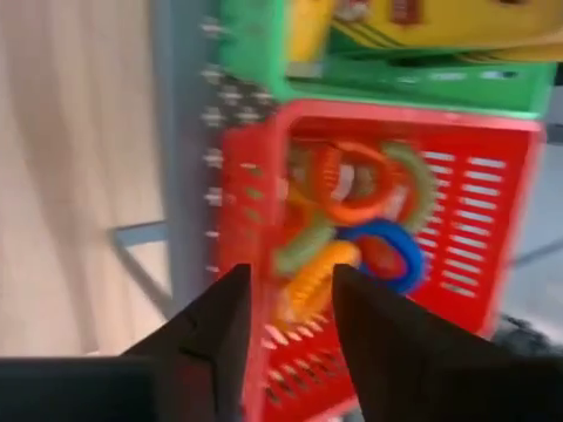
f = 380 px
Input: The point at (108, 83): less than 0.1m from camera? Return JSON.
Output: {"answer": false}
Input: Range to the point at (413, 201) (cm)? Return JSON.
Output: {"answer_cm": 16.2}
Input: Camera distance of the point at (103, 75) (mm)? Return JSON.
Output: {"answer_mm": 255}
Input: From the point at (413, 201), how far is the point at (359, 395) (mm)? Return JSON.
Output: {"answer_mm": 96}
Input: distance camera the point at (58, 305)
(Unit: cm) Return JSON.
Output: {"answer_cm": 27.1}
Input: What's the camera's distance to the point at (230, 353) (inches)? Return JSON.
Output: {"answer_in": 2.8}
